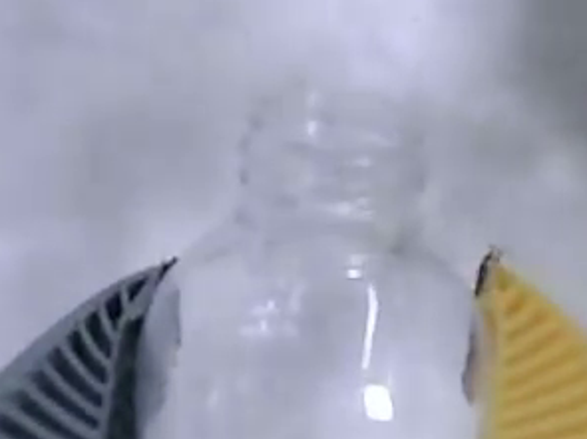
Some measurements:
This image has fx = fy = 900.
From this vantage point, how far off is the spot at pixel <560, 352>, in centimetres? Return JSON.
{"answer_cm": 10.9}
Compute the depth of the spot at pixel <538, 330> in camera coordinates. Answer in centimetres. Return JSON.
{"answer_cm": 11.3}
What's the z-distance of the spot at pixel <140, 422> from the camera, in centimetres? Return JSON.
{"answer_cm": 10.7}
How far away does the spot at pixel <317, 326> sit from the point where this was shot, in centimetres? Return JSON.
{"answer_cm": 11.4}
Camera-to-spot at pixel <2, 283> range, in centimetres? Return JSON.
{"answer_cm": 14.2}
